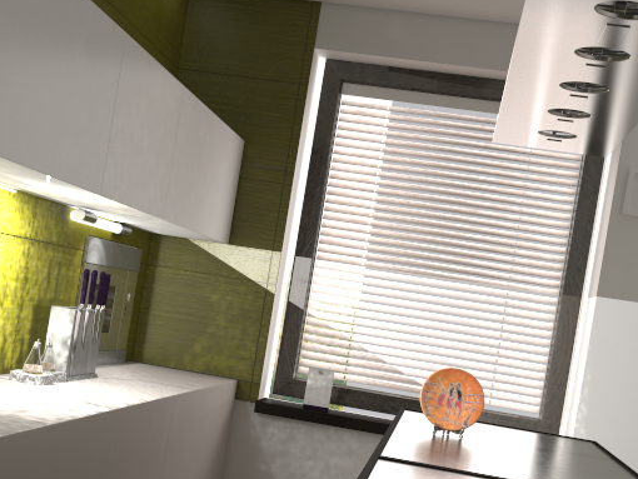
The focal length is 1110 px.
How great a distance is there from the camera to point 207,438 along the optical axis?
4088 mm

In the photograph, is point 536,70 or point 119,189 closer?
point 536,70

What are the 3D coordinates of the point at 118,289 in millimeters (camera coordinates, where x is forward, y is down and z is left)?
(4238, 192, 774)

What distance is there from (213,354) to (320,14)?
1.47 m

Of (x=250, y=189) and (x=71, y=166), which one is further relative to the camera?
(x=250, y=189)

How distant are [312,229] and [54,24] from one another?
7.84 feet

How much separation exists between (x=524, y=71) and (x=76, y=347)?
1727 millimetres

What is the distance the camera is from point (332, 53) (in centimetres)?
466

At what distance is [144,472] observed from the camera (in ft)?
10.6

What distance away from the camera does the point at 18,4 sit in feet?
7.33

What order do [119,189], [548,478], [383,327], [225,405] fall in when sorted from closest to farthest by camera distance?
[548,478] < [119,189] < [225,405] < [383,327]

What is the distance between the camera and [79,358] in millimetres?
3470

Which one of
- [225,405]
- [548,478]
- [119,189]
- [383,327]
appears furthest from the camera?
[383,327]

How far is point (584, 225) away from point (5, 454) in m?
3.02

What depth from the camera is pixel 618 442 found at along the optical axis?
4.25 metres

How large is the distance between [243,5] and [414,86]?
788mm

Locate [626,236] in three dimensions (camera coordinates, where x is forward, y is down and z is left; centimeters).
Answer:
(431, -1, -117)

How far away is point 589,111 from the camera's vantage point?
2674 mm

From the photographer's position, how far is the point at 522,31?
2.08 metres

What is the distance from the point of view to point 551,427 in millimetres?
4543

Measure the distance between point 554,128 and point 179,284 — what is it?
83.3 inches

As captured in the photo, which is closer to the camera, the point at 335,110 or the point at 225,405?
the point at 225,405

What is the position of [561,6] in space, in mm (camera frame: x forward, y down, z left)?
(1894, -382, -398)
